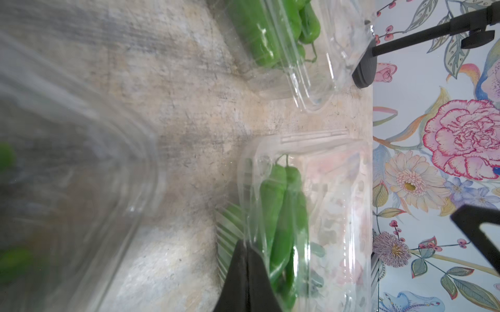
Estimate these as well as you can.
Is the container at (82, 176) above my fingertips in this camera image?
yes
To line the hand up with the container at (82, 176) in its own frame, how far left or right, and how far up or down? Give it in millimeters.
79 millimetres left, then 41 millimetres up
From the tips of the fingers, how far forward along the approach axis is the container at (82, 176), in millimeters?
about 8 millimetres
